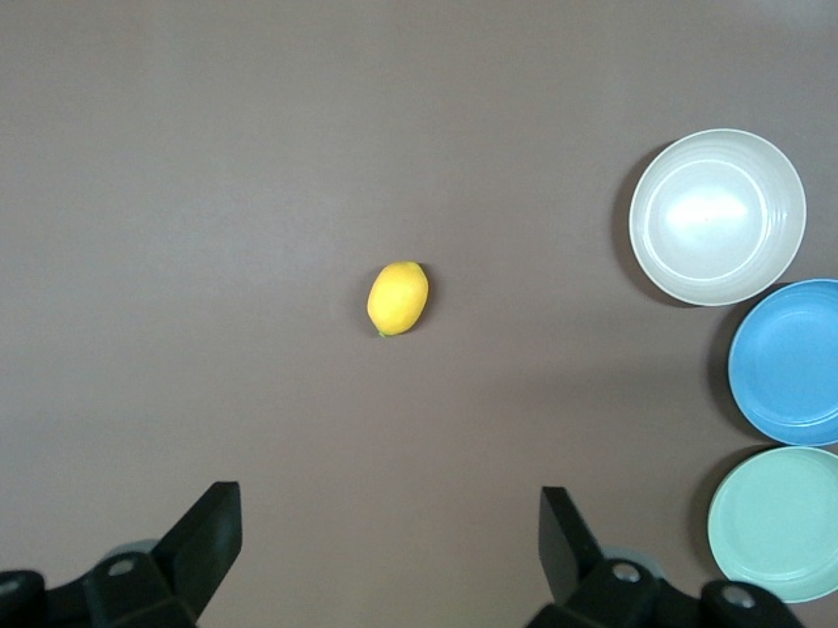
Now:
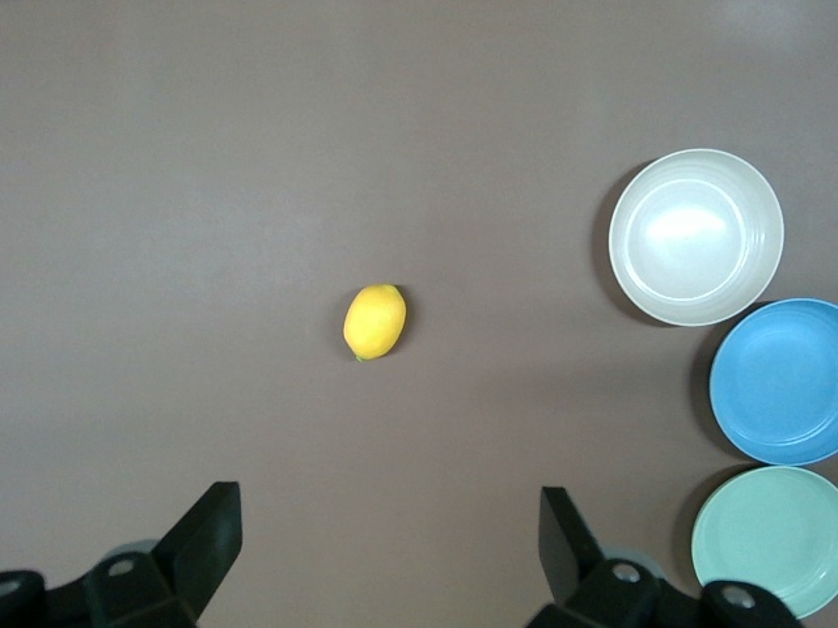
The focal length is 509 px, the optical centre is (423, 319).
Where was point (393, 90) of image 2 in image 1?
[417, 72]
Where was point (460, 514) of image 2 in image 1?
[478, 490]
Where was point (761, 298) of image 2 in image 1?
[782, 278]
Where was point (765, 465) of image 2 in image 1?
[783, 445]
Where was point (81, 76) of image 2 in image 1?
[116, 58]
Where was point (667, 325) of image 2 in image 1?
[687, 305]
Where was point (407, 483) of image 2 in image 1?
[427, 458]
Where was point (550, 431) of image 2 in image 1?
[569, 409]
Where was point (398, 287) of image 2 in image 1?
[421, 264]
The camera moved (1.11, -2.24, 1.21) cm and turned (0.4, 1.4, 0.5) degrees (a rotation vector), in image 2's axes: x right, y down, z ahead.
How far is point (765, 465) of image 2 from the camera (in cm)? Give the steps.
Match in image 1: (783, 445)
Lens distortion: small
Corrected for the turn = (783, 445) rotated by (-0.4, -1.4, -0.5) degrees = (766, 444)
Shift in y = 444 - 465 = -21 px
Pixels from centre = 444 - 319 = 125 px
Depth = (focal length × move down - pixels from centre × move ahead) / shift = (509 × (-2.24) - 125 × 1.21) / (-21) = (-1140.16 - 151.25) / (-21) = -1291.41 / (-21) = 61.5 cm
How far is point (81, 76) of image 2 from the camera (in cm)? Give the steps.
Match in image 1: (116, 58)
Lens distortion: small
Corrected for the turn = (116, 58) rotated by (-0.4, -1.4, -0.5) degrees = (98, 61)
Shift in x = 98 - 81 = 17 px
Pixels from centre = 98 - 423 = -325 px
Depth = (focal length × move right - pixels from centre × move ahead) / shift = (509 × 1.11 - (-325) × 1.21) / 17 = (564.99 - (-393.25)) / 17 = 958.24 / 17 = 56.4 cm
